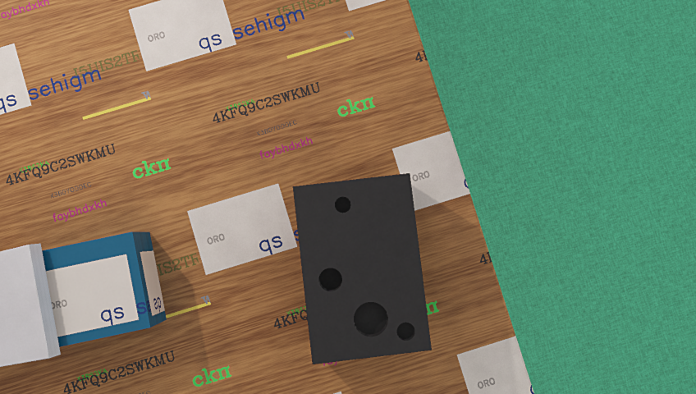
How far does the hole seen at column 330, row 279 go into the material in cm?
1.5
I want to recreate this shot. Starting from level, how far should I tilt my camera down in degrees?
86
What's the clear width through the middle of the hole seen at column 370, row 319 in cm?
2.6
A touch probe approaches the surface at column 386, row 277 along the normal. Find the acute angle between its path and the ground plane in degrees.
90
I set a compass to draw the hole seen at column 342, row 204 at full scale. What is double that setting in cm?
1.3
